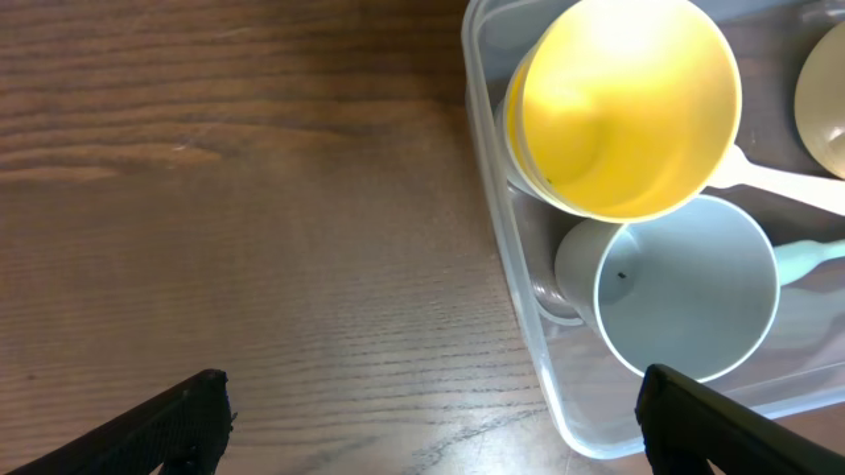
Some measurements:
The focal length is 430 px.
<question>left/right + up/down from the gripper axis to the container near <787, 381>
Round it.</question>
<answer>Move 0.23 metres to the right and 0.13 metres down.</answer>
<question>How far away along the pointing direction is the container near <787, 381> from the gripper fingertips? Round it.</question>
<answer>That'd be 0.13 metres.</answer>
